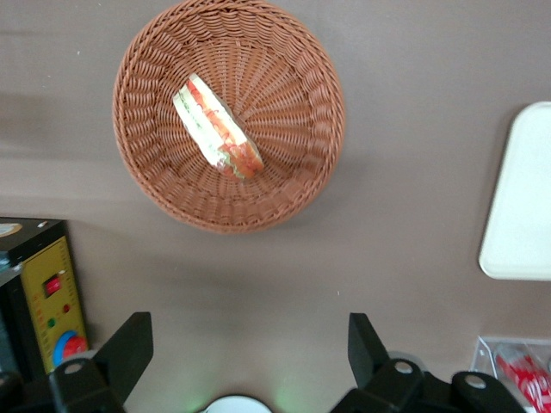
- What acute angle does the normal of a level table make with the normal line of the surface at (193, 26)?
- ~59°.
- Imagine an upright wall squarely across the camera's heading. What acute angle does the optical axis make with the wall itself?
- ~19°.
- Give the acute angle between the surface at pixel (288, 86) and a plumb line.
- ~88°.
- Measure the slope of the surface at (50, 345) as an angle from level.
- ~89°.
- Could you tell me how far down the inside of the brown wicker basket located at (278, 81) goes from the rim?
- ~5cm.
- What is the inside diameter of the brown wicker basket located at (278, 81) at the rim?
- ~27cm.
